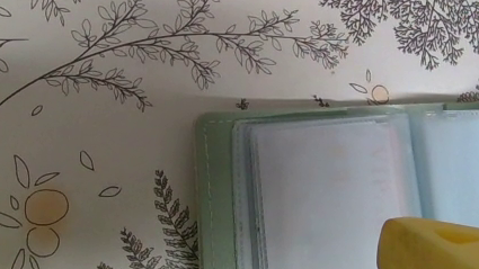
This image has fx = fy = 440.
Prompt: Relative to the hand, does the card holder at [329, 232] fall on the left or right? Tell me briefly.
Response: I'm going with right.

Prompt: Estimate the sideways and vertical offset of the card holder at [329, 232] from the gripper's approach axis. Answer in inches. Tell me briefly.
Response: Move 1.8 inches to the right and 1.5 inches down.

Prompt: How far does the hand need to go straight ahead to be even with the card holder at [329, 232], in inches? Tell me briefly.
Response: 1.5 inches more.

